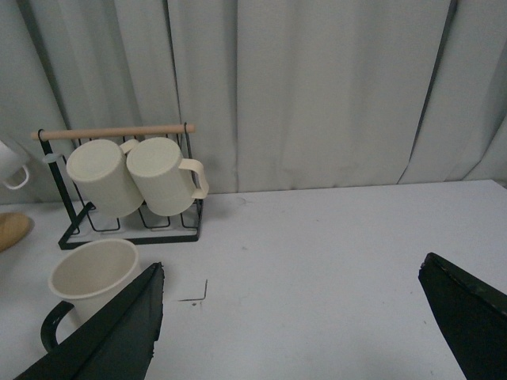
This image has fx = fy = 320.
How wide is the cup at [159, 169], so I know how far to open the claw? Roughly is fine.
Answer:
roughly 8cm
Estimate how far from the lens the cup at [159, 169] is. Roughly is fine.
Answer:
roughly 41cm
